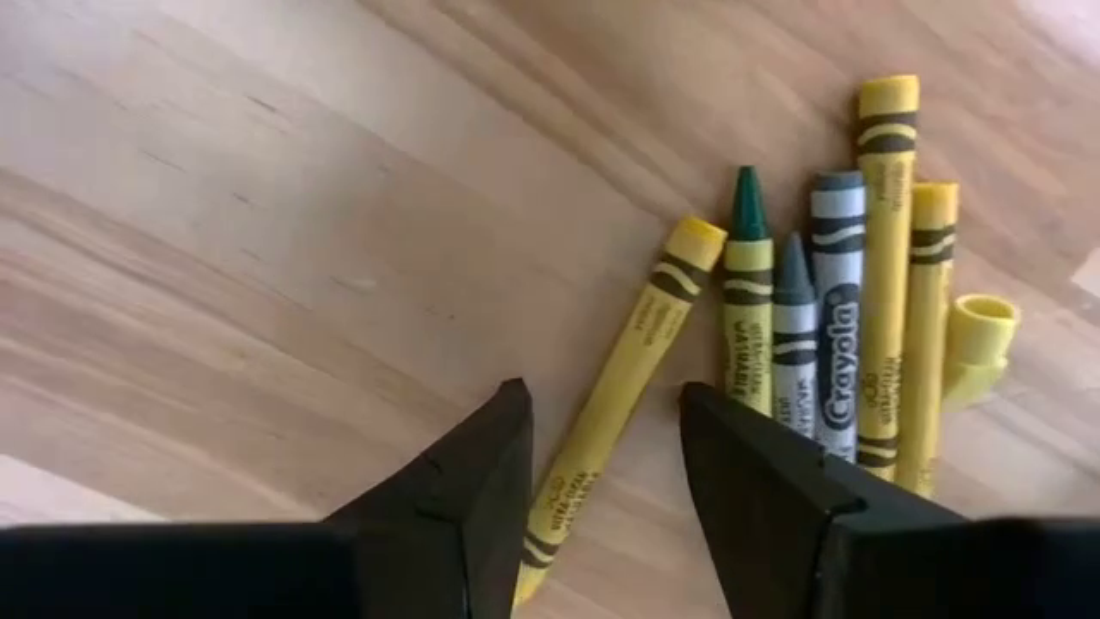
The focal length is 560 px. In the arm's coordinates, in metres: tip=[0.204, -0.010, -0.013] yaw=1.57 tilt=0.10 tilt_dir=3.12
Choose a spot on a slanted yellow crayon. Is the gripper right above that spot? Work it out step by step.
Slanted yellow crayon: at (621, 387)
Spot straight below the gripper: (614, 404)
Error right in the image ≈ 0.001 m
Error up in the image ≈ 0.004 m
Image right, in the arm's axes = (cos(yaw), sin(yaw)) = (cos(1.57), sin(1.57)) = (0.001, 1.000)
Image up, in the arm's axes = (-sin(yaw), cos(yaw)) = (-1.000, 0.001)
Move = error right × image right + error up × image up = 0.001 × (0.001, 1.000) + 0.004 × (-1.000, 0.001) = (-0.004, 0.001) m
Goal = tip + move = (0.204, -0.010) + (-0.004, 0.001) = (0.200, -0.009) m
Distance to move = √((-0.004)² + 0.001²) = 0.004 m
Lined up (within 0.02 m)? 0.004 < 0.02, so yes
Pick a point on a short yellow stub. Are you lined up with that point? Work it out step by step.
Short yellow stub: at (977, 336)
Spot straight below the gripper: (614, 404)
Error right in the image ≈ 0.070 m
Error up in the image ≈ 0.014 m
Image right, in the arm's axes = (cos(yaw), sin(yaw)) = (cos(1.57), sin(1.57)) = (0.001, 1.000)
Image up, in the arm's axes = (-sin(yaw), cos(yaw)) = (-1.000, 0.001)
Move = error right × image right + error up × image up = 0.070 × (0.001, 1.000) + 0.014 × (-1.000, 0.001) = (-0.014, 0.070) m
Goal = tip + move = (0.204, -0.010) + (-0.014, 0.070) = (0.190, 0.060) m
Distance to move = √((-0.014)² + 0.070²) = 0.071 m
Lined up (within 0.02 m)? 0.071 ≥ 0.02, so no
